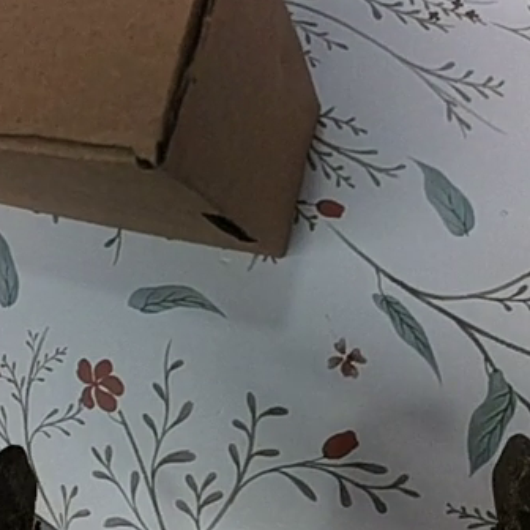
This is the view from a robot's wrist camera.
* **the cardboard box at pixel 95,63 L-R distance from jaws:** Left 3 cm.
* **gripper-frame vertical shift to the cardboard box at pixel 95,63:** Up 7 cm.
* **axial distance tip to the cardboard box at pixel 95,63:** 2 cm.
